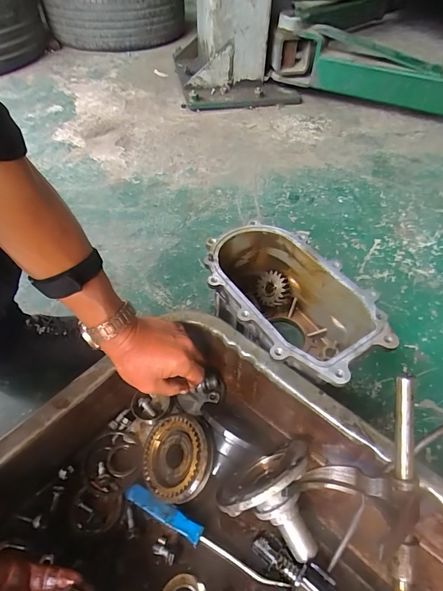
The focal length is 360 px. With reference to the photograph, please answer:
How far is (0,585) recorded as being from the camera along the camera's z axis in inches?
11.75

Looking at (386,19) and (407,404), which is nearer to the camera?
(407,404)

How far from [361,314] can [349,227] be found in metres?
0.329

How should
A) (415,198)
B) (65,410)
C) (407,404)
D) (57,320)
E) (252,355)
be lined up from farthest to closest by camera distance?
(415,198), (57,320), (252,355), (65,410), (407,404)

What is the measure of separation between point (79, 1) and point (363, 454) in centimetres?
157.8

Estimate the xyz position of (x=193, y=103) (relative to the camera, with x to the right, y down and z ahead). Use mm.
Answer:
(-81, -553, 1028)

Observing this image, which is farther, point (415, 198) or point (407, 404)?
point (415, 198)

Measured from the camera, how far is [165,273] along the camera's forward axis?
64.9 cm

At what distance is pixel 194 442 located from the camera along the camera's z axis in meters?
0.396

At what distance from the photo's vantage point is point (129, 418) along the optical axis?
0.469 metres

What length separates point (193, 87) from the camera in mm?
1050

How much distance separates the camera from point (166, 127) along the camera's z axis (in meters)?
1.003

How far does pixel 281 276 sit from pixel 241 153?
0.482 meters

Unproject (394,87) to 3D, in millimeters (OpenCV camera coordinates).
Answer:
(470, -565, 971)

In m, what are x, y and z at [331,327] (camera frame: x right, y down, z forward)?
(0.164, 0.048, 0.533)

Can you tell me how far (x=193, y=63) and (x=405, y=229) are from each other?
0.865m

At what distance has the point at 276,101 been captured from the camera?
41.52 inches

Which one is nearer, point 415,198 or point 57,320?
point 57,320

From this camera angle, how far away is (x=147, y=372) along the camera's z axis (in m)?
0.400

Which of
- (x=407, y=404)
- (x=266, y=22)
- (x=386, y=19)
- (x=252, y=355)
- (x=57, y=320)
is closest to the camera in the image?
(x=407, y=404)

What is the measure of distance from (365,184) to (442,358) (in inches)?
17.89

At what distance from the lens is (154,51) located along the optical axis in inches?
49.90

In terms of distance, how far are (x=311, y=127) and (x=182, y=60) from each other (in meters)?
0.525
